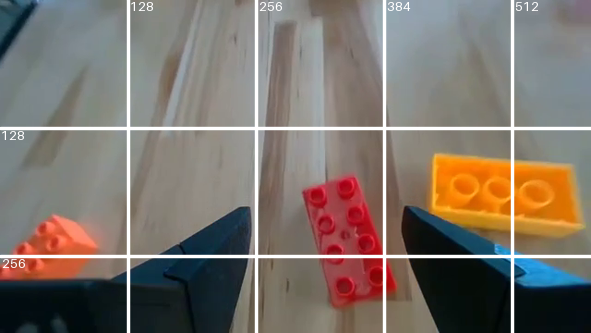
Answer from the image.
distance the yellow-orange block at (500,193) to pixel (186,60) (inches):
10
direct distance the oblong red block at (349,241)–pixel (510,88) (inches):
6
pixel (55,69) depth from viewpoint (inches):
12
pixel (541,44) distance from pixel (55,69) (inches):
17
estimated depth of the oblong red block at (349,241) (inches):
6
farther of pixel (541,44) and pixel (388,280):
pixel (541,44)
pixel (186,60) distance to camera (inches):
11
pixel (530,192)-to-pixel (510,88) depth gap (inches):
2
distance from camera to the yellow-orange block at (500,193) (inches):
6
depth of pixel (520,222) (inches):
6
